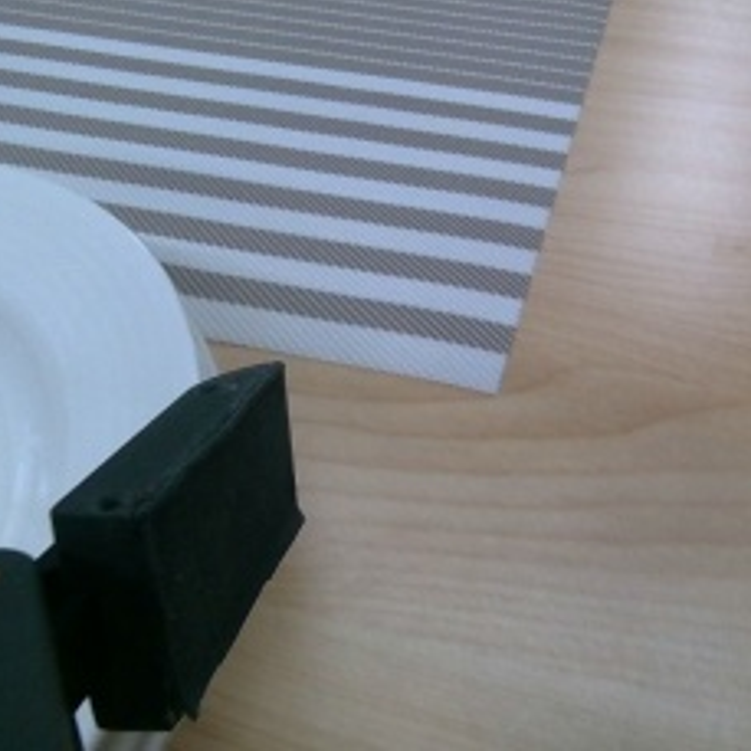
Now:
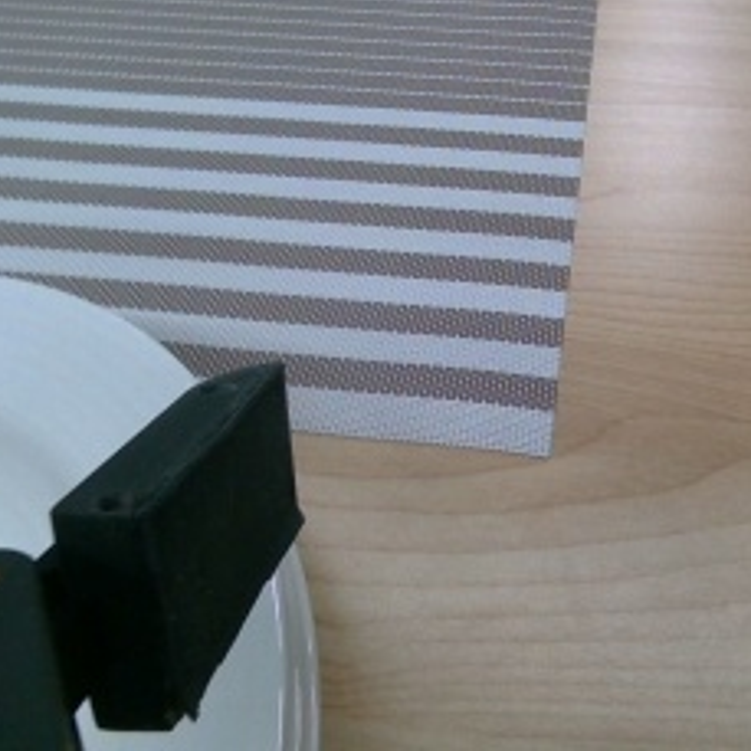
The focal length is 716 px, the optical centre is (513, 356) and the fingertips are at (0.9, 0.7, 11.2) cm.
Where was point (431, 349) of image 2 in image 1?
[400, 289]
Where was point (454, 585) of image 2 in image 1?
[386, 497]
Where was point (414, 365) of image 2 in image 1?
[381, 302]
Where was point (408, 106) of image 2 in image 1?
[407, 77]
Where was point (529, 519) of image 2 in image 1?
[468, 447]
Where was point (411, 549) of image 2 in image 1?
[351, 462]
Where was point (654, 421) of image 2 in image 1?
[601, 372]
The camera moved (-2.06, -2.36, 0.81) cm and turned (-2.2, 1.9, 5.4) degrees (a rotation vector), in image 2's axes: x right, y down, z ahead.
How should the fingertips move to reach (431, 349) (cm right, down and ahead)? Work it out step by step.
In image 1: (400, 289)
Lens distortion: small
With the camera's turn undone = (400, 289) rotated by (2.2, -1.9, -5.4) degrees = (368, 273)
Parallax in y = 273 - 349 = -76 px
Pixels from centre = 273 - 356 = -83 px
Depth = (focal length * move down - pixels from centre * move ahead) / parallax = (716 * (-2.36) - (-83) * 0.81) / (-76) = (-1689.76 - (-67.23)) / (-76) = -1622.53 / (-76) = 21.3 cm
Right of the camera = (x - centre x) * depth / focal length = (431 - 513) * 21.3 / 716 = -2.4 cm
Down from the camera = (y - centre y) * depth / focal length = (349 - 356) * 21.3 / 716 = -0.2 cm
From the fingertips = (right, down, depth) - fingertips = (-2.4, -0.2, 21.3) - (0.9, 0.7, 11.2) = (-3.3, -0.9, 10.1) cm
Would the fingertips close on that exact spot? no
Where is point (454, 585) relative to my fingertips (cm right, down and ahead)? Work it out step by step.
In image 1: (386, 497)
Lens distortion: small
With the camera's turn undone = (386, 497) rotated by (2.2, -1.9, -5.4) degrees = (375, 482)
Parallax in y = 482 - 585 = -103 px
Pixels from centre = 482 - 356 = 126 px
Depth = (focal length * move down - pixels from centre * move ahead) / parallax = (716 * (-2.36) - 126 * 0.81) / (-103) = (-1689.76 - 102.06) / (-103) = -1791.82 / (-103) = 17.4 cm
Right of the camera = (x - centre x) * depth / focal length = (454 - 513) * 17.4 / 716 = -1.4 cm
Down from the camera = (y - centre y) * depth / focal length = (585 - 356) * 17.4 / 716 = 5.6 cm
From the fingertips = (right, down, depth) - fingertips = (-1.4, 5.6, 17.4) - (0.9, 0.7, 11.2) = (-2.3, 4.9, 6.2) cm
Would the fingertips close on that exact spot? no
